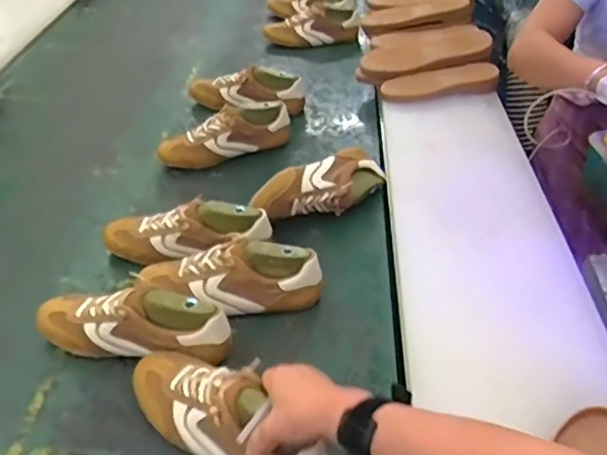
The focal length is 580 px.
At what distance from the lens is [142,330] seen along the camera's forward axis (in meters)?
0.703

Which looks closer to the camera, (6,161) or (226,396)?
(226,396)

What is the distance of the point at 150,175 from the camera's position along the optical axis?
1.056m

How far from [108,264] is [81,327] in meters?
0.169

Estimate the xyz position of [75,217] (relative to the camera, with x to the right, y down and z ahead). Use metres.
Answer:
(-0.374, -0.017, 0.983)

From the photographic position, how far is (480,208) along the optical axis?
34.56 inches

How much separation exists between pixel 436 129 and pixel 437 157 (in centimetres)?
7.9

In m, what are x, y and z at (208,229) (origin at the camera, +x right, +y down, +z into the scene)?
(-0.135, 0.003, 0.835)

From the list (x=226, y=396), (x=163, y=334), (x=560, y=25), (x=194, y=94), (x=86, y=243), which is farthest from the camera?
(x=194, y=94)

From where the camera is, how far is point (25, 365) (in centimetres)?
74.4

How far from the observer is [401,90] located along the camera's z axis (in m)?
1.149

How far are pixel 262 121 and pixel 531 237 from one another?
54.1 cm

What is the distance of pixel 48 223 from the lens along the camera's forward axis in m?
0.968

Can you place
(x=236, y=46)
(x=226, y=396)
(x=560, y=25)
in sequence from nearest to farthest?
(x=226, y=396)
(x=560, y=25)
(x=236, y=46)

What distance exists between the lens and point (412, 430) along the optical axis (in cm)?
45.2

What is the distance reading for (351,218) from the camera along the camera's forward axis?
95.9cm

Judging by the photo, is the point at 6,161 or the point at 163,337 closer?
the point at 163,337

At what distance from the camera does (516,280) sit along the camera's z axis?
744 mm

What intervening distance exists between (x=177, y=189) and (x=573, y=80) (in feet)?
2.293

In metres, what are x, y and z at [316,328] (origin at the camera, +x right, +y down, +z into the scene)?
(0.019, 0.138, 0.800)

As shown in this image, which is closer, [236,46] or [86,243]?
[86,243]

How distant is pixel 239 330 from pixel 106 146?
0.558m

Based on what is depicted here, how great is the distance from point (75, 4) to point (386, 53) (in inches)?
39.56
